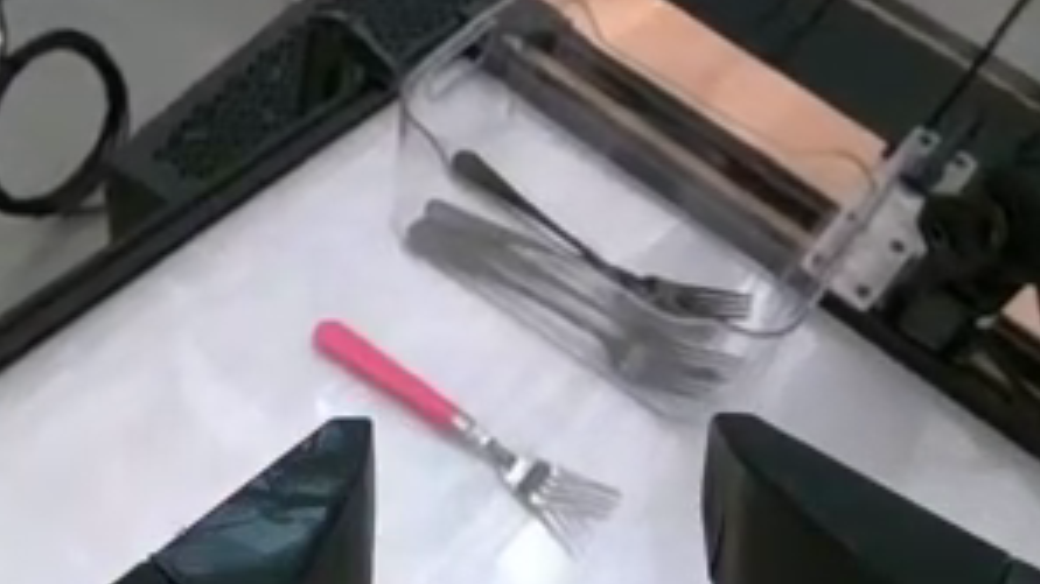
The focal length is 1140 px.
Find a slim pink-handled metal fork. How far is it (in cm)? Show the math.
Position in the image: (569, 501)
Edges: (348, 326), (594, 523)
Span in the image = √((594 - 348)² + (523 - 326)²) = 315 px
Physical span ≈ 17.5 cm
Distance = focal length × physical span / span in the image = 1140 × 17.5 / 315 = 63.3 cm
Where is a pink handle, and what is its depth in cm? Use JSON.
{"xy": [344, 344], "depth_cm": 64.3}
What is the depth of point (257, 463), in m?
0.599
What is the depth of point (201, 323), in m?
0.646
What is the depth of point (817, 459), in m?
0.092
